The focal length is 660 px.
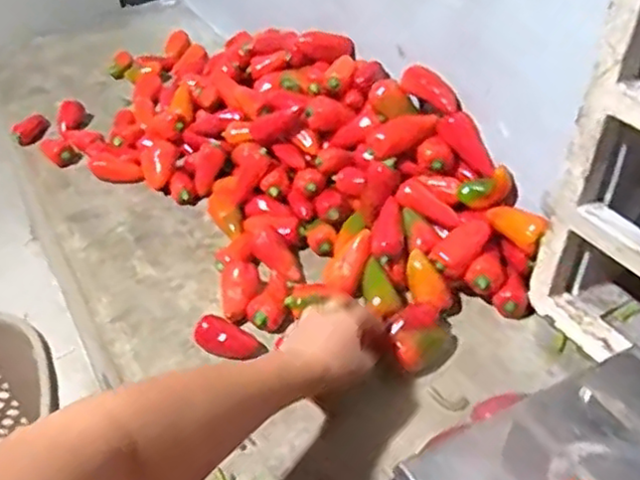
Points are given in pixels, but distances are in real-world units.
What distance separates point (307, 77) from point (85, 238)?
13.49 inches

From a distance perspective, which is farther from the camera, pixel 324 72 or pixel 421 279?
pixel 324 72

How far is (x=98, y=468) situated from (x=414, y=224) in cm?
48.1

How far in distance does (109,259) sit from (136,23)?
2.208 feet

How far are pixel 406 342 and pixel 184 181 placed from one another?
0.379 meters

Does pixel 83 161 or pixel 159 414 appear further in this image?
pixel 83 161

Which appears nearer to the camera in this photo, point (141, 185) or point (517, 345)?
point (517, 345)

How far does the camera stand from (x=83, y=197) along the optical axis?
33.96 inches

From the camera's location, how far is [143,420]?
1.159ft

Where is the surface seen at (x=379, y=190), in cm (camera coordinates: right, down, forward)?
(6.4, -5.6, 75.2)

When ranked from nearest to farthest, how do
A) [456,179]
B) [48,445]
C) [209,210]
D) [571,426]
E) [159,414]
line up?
[48,445] → [159,414] → [571,426] → [456,179] → [209,210]

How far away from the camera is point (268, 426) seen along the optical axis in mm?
593

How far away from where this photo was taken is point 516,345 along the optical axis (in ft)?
2.251

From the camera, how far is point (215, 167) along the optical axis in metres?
0.853

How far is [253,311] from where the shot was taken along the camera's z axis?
27.33 inches

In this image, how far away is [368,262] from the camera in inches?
28.09

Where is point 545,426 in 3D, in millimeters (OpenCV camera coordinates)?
(155, 130, 482)

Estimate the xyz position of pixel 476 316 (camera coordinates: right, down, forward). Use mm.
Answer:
(162, 80, 716)

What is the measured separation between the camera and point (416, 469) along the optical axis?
46.5 centimetres

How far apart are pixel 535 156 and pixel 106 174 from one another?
0.549 meters

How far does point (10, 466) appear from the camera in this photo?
11.43 inches

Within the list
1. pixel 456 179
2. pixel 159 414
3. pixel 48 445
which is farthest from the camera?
pixel 456 179

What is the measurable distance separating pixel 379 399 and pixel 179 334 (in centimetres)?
21.2
